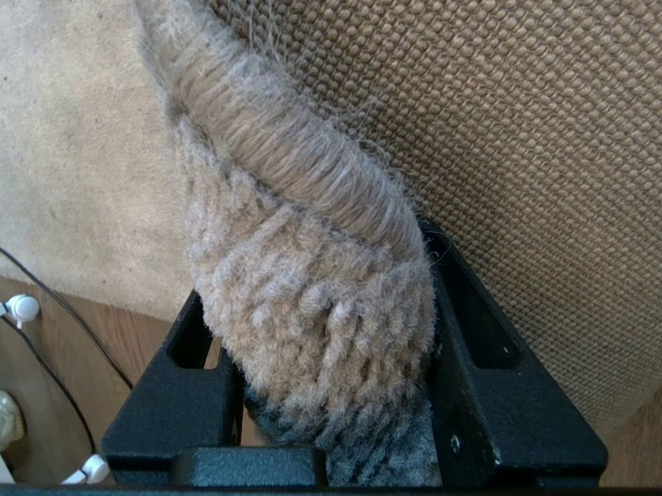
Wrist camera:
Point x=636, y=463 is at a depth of 17.4 inches.
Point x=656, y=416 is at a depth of 16.1 inches.
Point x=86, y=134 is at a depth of 18.4 inches.
